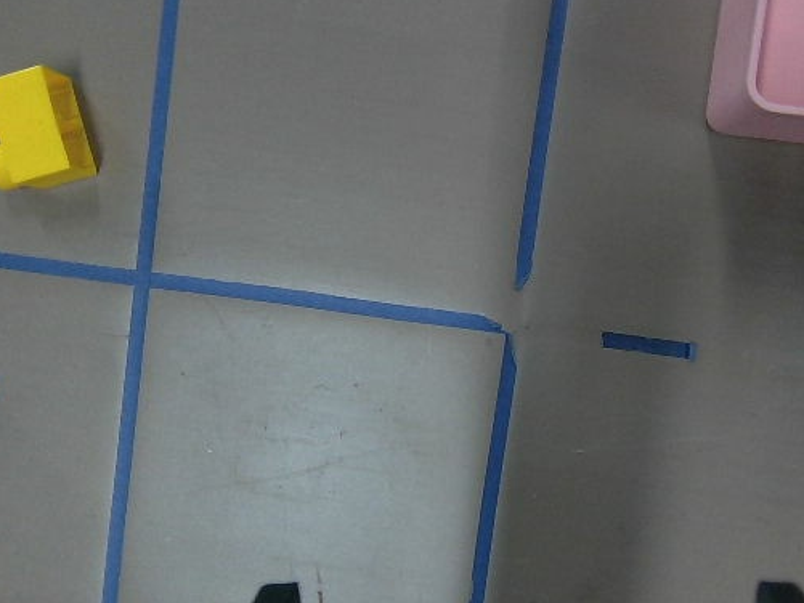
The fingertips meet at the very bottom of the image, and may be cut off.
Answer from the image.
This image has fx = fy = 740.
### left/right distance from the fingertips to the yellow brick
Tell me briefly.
27.9 centimetres left.

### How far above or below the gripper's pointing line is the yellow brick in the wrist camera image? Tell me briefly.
The yellow brick is 14.2 centimetres up.

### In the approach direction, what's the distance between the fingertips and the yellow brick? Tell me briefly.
29.7 centimetres along the approach axis.

